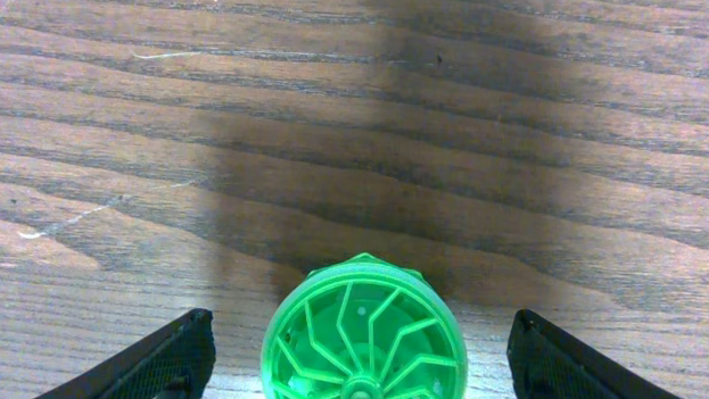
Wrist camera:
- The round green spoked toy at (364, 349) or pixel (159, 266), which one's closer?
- The round green spoked toy at (364, 349)
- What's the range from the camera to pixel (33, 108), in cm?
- Approximately 11.9cm
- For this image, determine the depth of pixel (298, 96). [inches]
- Approximately 4.5in
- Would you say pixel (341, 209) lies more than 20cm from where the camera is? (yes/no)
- No
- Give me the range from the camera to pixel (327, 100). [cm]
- Approximately 11.3cm
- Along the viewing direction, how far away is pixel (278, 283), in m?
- Approximately 0.115m
